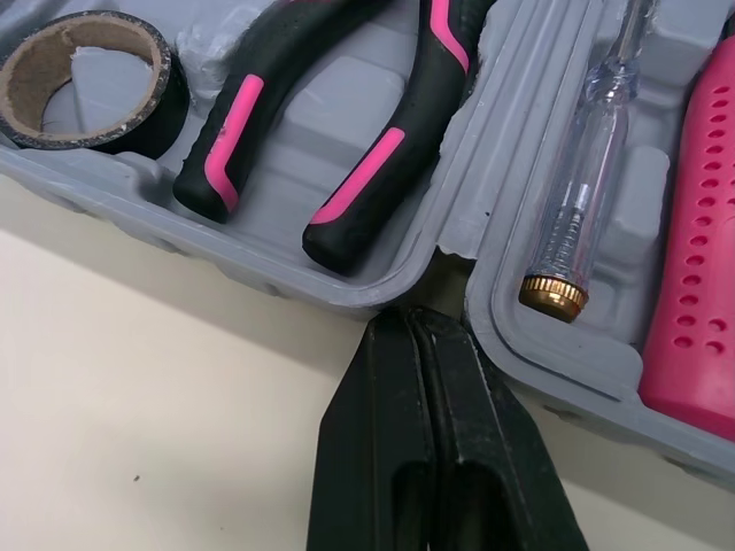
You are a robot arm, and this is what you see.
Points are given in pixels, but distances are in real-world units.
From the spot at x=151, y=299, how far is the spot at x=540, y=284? 0.082 metres
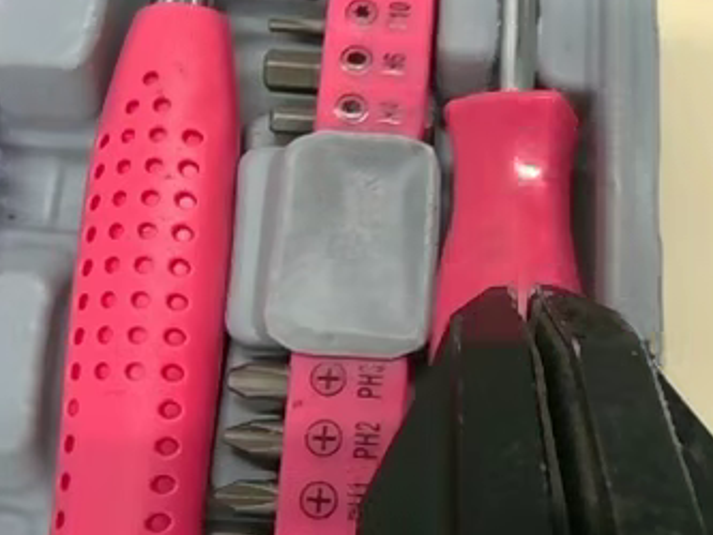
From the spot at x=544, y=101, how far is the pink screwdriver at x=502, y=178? 0.013 metres
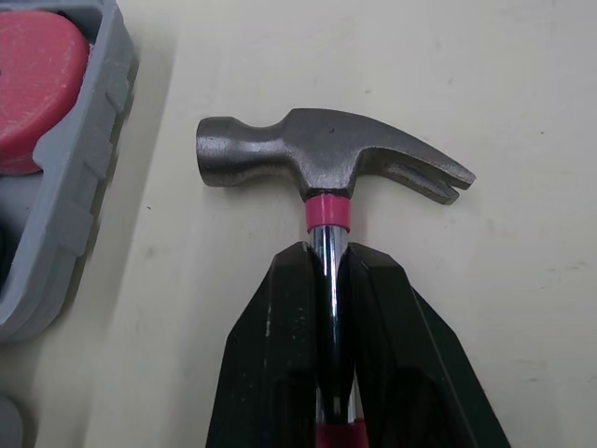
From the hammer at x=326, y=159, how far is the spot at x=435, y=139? 0.037 metres
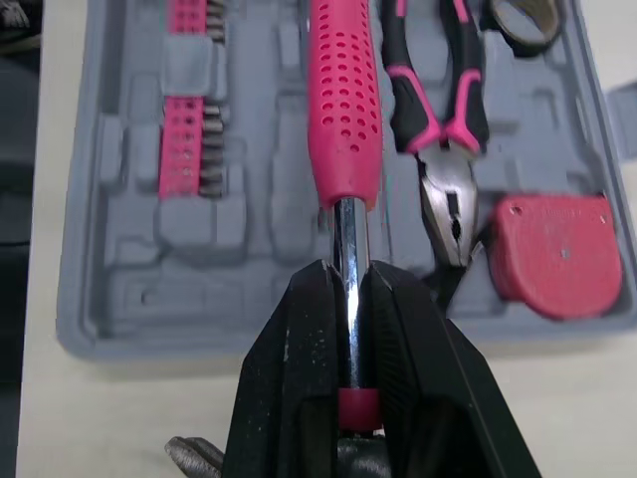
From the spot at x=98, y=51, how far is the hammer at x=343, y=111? 0.128 metres
